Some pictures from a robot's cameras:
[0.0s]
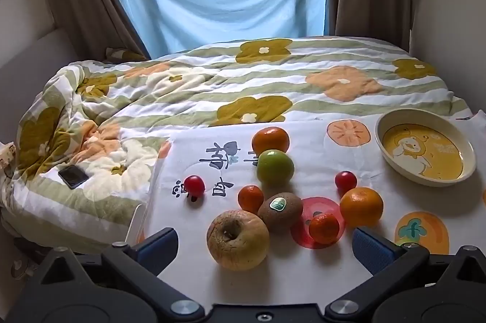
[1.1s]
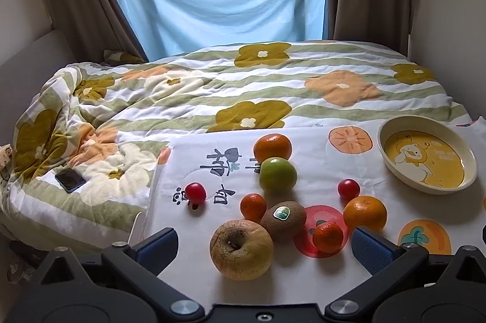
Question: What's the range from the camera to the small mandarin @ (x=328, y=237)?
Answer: around 12.6 in

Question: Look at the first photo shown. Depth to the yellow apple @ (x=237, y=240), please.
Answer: around 11.4 in

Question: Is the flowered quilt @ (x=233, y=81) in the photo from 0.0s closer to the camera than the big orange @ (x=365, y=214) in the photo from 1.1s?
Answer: no

